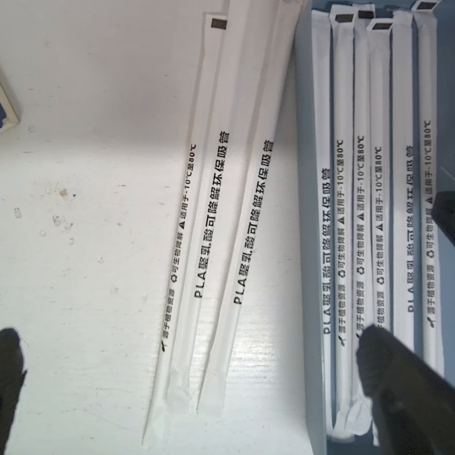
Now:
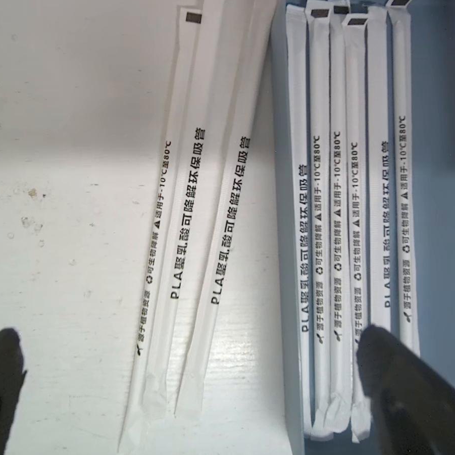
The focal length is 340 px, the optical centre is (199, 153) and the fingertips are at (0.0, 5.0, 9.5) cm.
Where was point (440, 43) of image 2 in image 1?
out of view
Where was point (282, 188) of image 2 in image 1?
[305, 191]
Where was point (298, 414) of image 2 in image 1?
[320, 416]
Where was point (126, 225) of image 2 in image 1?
[152, 225]
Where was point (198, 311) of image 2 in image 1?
[221, 310]
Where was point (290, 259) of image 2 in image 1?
[312, 262]
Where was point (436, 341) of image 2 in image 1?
out of view
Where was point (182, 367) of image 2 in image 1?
[204, 365]
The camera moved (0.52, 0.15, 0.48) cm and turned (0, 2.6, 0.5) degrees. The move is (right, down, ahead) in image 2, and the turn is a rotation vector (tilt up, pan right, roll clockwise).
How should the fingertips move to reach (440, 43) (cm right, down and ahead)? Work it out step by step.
In image 1: out of view, so can't triangulate
Depth ≈ 20.7 cm
Right of the camera ≈ 14.7 cm
Down from the camera ≈ -6.3 cm
From the fingertips = (right, down, depth) − fingertips = (14.7, -6.3, 20.7) − (0.0, 5.0, 9.5) = (14.7, -11.3, 11.2) cm
Would closing now pinch that exact spot? no
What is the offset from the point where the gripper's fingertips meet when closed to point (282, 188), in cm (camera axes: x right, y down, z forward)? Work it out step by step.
In image 1: (305, 191)
Lens distortion: small
Corrected for the turn = (305, 191) rotated by (0, -2.6, -0.5) degrees = (289, 190)
Disparity in x = 289 − 282 = 7 px, too small to triangulate
Depth ≈ 18.9 cm
Right of the camera = (x − centre x) × depth / focal length = (282 − 199) × 18.9 / 340 = 4.6 cm
Down from the camera = (y − centre y) × depth / focal length = (188 − 153) × 18.9 / 340 = 1.9 cm
From the fingertips = (right, down, depth) − fingertips = (4.6, 1.9, 18.9) − (0.0, 5.0, 9.5) = (4.6, -3.1, 9.4) cm
Would closing now pinch that exact spot? no
